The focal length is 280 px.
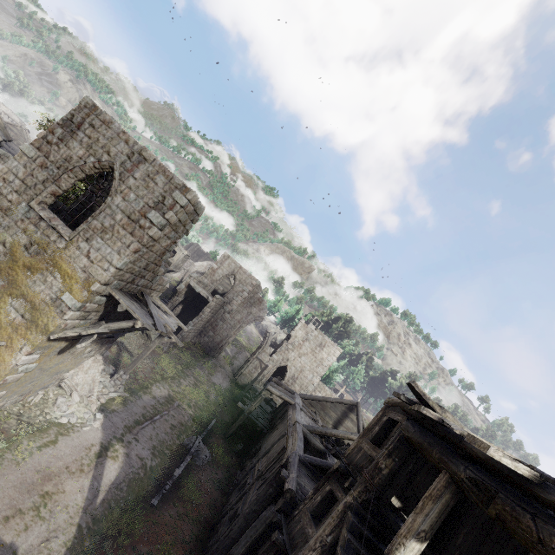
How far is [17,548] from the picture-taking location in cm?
786

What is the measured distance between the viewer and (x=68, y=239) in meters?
10.2

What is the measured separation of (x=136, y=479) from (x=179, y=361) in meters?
13.7

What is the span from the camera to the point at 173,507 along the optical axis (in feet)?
42.3

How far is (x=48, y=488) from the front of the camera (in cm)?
970

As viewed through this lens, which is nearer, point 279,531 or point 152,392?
point 279,531

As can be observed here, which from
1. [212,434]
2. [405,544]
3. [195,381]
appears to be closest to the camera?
[405,544]

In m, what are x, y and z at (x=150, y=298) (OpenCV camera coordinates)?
(-6.23, 1.04, 13.61)

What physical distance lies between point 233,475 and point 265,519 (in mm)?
9891

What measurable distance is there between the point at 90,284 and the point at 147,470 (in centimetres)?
971

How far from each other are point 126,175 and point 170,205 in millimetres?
2116

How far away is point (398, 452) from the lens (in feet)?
24.3

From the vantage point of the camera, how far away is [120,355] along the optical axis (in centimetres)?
2003

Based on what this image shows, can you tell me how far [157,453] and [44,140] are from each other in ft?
50.5

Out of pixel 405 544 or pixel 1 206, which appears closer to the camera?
pixel 405 544

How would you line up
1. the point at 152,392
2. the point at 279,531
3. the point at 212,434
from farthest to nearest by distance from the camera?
the point at 212,434, the point at 152,392, the point at 279,531

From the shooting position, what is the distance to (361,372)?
7512 centimetres

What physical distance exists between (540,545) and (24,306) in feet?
45.8

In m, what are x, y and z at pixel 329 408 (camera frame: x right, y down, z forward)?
(4.72, 12.02, 25.39)

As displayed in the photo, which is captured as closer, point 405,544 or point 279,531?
point 405,544

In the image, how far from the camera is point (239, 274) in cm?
3481

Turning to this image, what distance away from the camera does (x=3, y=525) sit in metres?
8.06

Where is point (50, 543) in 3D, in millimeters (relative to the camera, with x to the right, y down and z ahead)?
(-6933, 8126, 8484)
